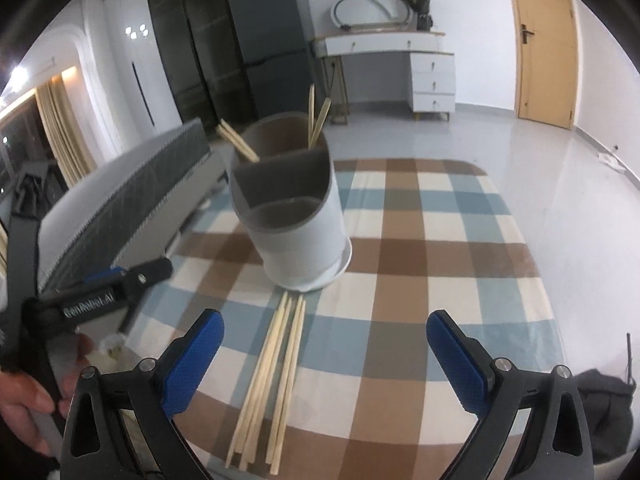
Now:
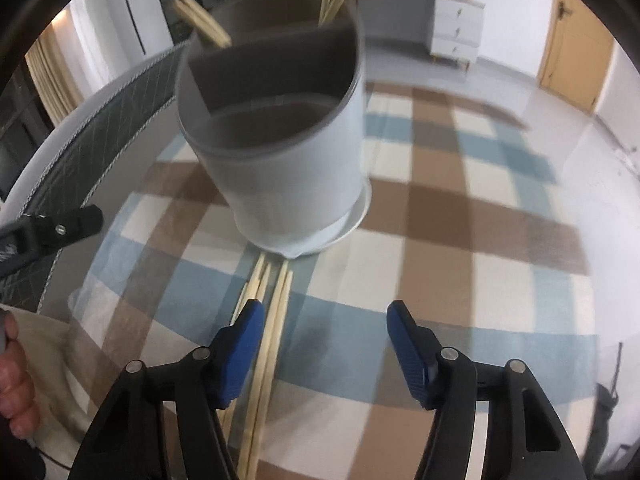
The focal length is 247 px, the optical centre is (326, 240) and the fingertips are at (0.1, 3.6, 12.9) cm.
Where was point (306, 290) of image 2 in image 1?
[315, 312]
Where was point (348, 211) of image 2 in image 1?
[338, 260]
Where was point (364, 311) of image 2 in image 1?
[352, 320]
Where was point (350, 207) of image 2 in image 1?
[338, 257]
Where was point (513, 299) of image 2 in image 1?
[461, 303]
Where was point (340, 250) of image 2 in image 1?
[335, 286]
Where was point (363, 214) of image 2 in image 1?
[348, 262]
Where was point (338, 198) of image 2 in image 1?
[329, 252]
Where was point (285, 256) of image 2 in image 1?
[300, 291]
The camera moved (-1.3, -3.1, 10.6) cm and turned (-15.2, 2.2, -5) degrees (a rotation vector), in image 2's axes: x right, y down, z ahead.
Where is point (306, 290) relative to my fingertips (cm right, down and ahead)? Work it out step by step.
Match in image 1: (315, 312)
Lens distortion: small
Corrected for the turn = (315, 312) rotated by (15.2, -2.2, 5) degrees = (303, 243)
Disparity in y = 243 - 290 = -47 px
Pixels from centre = 243 - 240 = 3 px
Depth = (focal length · move down - pixels from centre · move ahead) / disparity = (247 · (-3.1) - 3 · 10.6) / (-47) = (-765.7 - 31.8) / (-47) = -797.5 / (-47) = 17.0 cm
Right of the camera = (x - centre x) · depth / focal length = (306 - 326) · 17.0 / 247 = -1.4 cm
Down from the camera = (y - centre y) · depth / focal length = (290 - 240) · 17.0 / 247 = 3.4 cm
From the fingertips = (right, down, depth) - fingertips = (-1.4, 3.4, 17.0) - (0.1, 3.6, 12.9) = (-1.5, -0.2, 4.1) cm
Is that point where the fingertips would close? no
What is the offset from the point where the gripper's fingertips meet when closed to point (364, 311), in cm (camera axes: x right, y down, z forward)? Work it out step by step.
Match in image 1: (352, 320)
Lens distortion: small
Corrected for the turn = (352, 320) rotated by (15.2, -2.2, 5) degrees = (337, 253)
Disparity in y = 253 - 311 = -58 px
Pixels from centre = 253 - 240 = 13 px
Depth = (focal length · move down - pixels from centre · move ahead) / disparity = (247 · (-3.1) - 13 · 10.6) / (-58) = (-765.7 - 137.8) / (-58) = -903.5 / (-58) = 15.6 cm
Right of the camera ≈ 2.4 cm
Down from the camera ≈ 4.7 cm
From the fingertips = (right, down, depth) - fingertips = (2.4, 4.7, 15.6) - (0.1, 3.6, 12.9) = (2.3, 1.1, 2.7) cm
Is that point where the fingertips would close? no
